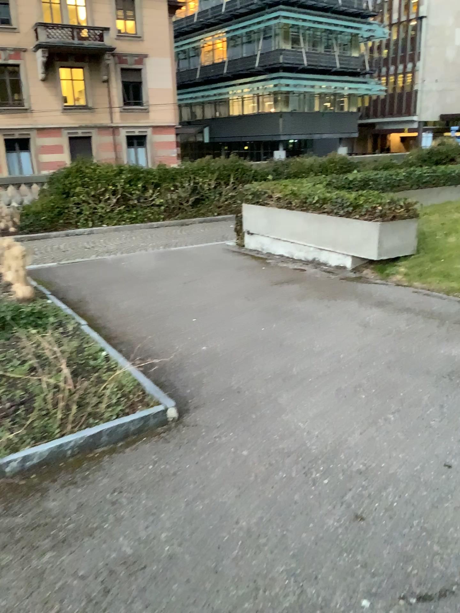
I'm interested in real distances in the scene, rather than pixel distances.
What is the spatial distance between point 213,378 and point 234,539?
1413 millimetres

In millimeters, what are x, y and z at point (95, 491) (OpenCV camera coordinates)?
(-575, 825, 2193)

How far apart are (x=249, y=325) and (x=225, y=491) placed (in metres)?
2.10

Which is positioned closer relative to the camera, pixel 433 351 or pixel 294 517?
pixel 294 517

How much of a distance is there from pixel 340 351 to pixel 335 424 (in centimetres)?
97

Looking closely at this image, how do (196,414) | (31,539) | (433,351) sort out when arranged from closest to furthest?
(31,539), (196,414), (433,351)

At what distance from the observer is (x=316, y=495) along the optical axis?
83.1 inches

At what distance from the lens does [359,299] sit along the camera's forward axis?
4648 mm

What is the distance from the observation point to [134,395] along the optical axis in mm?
2955

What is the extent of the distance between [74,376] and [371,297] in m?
2.78

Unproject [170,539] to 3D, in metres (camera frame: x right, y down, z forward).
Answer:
(-0.22, 0.90, 1.91)

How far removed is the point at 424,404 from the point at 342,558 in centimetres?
124

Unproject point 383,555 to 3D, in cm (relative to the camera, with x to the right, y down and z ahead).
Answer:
(55, 91, 181)

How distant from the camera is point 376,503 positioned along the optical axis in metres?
2.06

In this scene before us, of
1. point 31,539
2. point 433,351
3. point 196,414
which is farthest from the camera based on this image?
point 433,351

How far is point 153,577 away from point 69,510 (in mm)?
526

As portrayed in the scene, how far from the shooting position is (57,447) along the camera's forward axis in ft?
7.95

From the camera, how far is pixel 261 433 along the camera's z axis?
258 cm

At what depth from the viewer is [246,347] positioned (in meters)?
3.72

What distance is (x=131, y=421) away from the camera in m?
2.58

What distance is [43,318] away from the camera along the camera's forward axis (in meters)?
4.11
